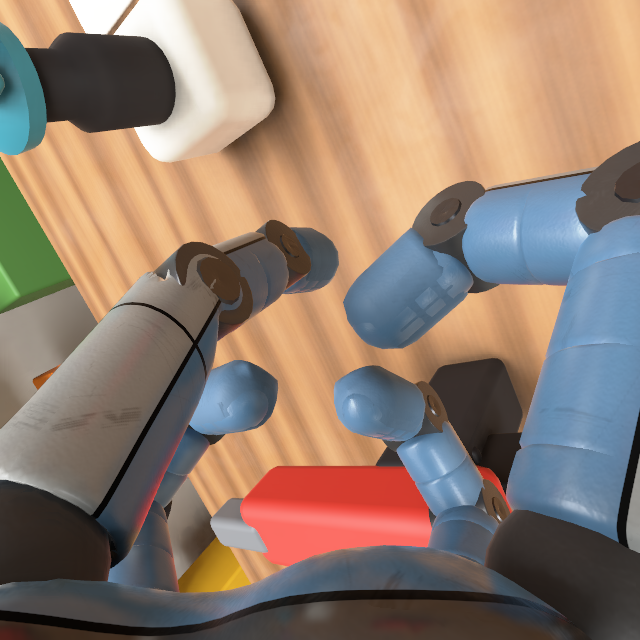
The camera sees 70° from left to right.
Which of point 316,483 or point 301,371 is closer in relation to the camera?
point 316,483

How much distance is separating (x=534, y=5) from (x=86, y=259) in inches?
21.37

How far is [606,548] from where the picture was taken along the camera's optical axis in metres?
0.042

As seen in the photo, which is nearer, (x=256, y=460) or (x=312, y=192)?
(x=312, y=192)

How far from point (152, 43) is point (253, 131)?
0.102 meters

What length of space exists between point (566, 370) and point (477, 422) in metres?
0.243

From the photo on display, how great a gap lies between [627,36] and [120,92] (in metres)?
0.271

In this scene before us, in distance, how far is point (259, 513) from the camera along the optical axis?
29.0cm

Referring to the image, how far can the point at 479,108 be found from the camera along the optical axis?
277 mm

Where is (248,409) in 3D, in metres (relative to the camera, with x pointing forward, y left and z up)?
(0.112, 0.018, -0.022)

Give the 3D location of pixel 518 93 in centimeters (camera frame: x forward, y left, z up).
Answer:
(26.4, -11.5, 13.1)

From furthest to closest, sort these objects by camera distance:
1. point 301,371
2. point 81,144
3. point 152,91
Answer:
point 81,144 → point 301,371 → point 152,91

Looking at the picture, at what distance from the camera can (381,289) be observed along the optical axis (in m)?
0.089

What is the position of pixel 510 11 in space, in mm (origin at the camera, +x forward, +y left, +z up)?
(250, -105, 169)

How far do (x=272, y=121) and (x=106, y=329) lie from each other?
1.087 ft

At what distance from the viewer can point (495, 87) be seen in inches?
10.56

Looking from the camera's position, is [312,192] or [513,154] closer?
[513,154]

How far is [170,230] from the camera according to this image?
474mm

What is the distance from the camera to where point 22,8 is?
44.9cm

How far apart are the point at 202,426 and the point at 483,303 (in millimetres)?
259

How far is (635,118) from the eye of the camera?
0.241 metres

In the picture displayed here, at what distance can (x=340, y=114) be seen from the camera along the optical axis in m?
0.325

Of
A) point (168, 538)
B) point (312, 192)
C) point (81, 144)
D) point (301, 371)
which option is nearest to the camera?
point (168, 538)
